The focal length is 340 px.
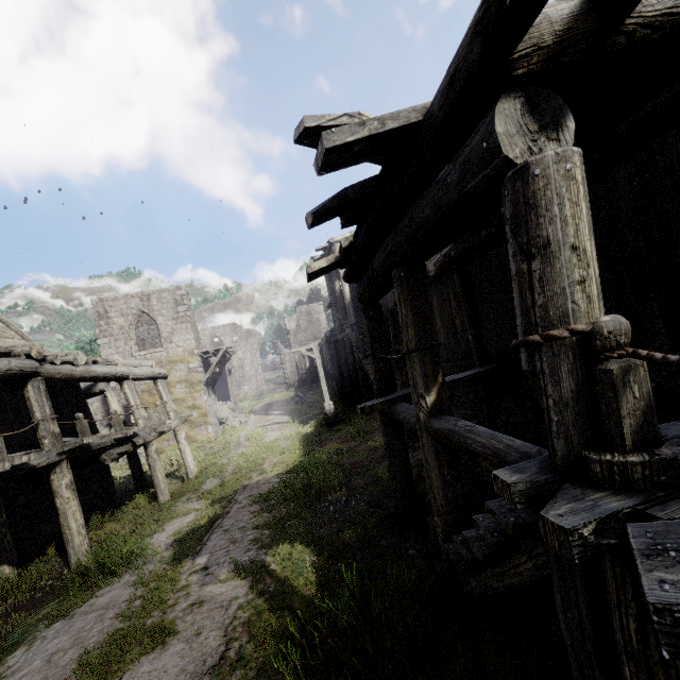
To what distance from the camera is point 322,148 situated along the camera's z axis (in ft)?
8.36

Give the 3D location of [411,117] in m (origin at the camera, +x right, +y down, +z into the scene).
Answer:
(0.55, -1.70, 2.60)

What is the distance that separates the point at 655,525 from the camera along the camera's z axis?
4.25 feet

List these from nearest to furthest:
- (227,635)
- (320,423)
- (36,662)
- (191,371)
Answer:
1. (227,635)
2. (36,662)
3. (320,423)
4. (191,371)

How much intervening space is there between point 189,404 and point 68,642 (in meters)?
20.2

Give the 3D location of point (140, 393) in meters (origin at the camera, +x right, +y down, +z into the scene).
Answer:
(-13.67, 3.68, 23.33)

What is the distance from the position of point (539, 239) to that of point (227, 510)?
929 centimetres

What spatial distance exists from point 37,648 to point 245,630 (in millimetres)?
3265

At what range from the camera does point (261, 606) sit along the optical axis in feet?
14.8

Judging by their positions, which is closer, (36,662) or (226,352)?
(36,662)

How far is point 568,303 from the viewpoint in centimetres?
183

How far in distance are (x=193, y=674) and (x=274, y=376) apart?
64.6 metres

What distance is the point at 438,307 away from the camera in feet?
27.7

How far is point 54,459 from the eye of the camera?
25.9 ft

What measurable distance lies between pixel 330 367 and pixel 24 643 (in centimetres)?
2665

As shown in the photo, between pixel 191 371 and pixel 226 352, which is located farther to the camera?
pixel 226 352

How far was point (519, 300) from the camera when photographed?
207cm

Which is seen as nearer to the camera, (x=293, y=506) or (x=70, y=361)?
(x=293, y=506)

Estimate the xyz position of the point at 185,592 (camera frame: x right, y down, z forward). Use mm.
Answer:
(-2472, 4036, 5438)

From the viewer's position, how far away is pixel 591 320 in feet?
5.99

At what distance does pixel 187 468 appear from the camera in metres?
14.6

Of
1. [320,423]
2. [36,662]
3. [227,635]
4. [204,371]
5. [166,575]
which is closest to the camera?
[227,635]

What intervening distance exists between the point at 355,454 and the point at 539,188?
10.9 m
